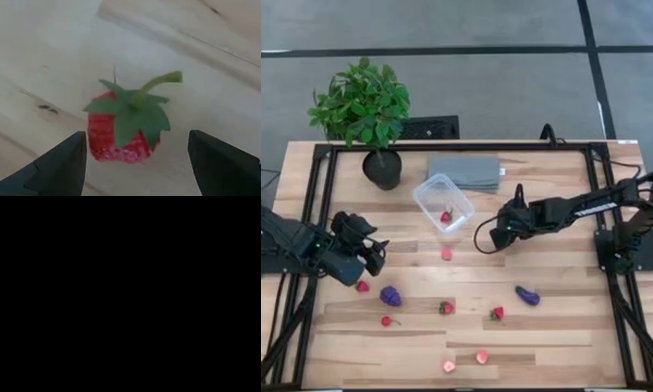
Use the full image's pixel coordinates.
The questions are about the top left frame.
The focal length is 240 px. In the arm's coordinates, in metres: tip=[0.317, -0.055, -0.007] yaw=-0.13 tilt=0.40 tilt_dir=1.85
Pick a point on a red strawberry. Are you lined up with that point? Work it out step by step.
Red strawberry: at (125, 123)
Spot straight below the gripper: (139, 139)
Offset right in the picture ~ -0.003 m
Offset up in the picture ~ 0.010 m
Picture right, in the arm's axes = (cos(yaw), sin(yaw)) = (cos(-0.13), sin(-0.13)) = (0.992, -0.130)
Picture up, in the arm's axes = (-sin(yaw), cos(yaw)) = (0.130, 0.992)
Move = offset right * picture right + offset up * picture up = -0.003 * (0.992, -0.130) + 0.010 * (0.130, 0.992) = (-0.002, 0.010) m
Target = tip + move = (0.317, -0.055) + (-0.002, 0.010) = (0.315, -0.045) m
Length of the move = sqrt((-0.002)**2 + 0.010**2) = 0.010 m
Lined up (within 0.02 m)? 0.010 < 0.02, so yes
